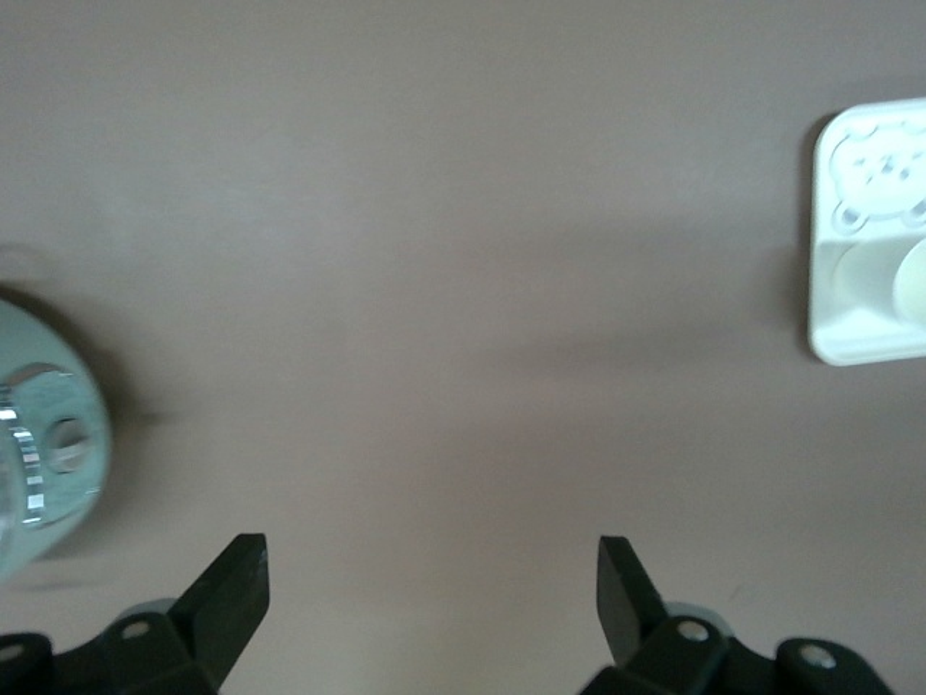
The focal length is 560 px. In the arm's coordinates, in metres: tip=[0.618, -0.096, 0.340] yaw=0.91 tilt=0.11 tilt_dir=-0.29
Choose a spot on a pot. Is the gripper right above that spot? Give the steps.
Pot: pixel (44, 451)
Where the gripper would land: (440, 351)
Offset right in the image ≈ -0.284 m
Offset up in the image ≈ -0.044 m
Image right, in the arm's axes = (cos(yaw), sin(yaw)) = (cos(0.91), sin(0.91)) = (0.614, 0.790)
Image up, in the arm's axes = (-sin(yaw), cos(yaw)) = (-0.790, 0.614)
Move = offset right × image right + offset up × image up = -0.284 × (0.614, 0.790) + (-0.044) × (-0.790, 0.614) = (-0.140, -0.251) m
Goal = tip + move = (0.618, -0.096) + (-0.140, -0.251) = (0.478, -0.347) m
Distance to move = √((-0.140)² + (-0.251)²) = 0.287 m
Lined up (within 0.02 m)? 0.287 ≥ 0.02, so no
